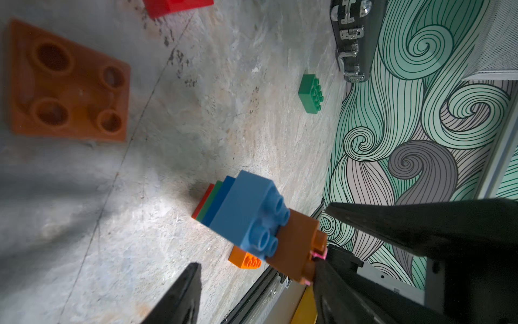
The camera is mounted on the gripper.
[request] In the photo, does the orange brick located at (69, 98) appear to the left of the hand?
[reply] yes
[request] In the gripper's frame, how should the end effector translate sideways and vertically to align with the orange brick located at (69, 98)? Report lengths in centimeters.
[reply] left: 6.8 centimeters / up: 7.9 centimeters
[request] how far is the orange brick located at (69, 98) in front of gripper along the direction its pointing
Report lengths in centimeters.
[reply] 0.7 centimeters
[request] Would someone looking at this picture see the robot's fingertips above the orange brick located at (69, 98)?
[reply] no
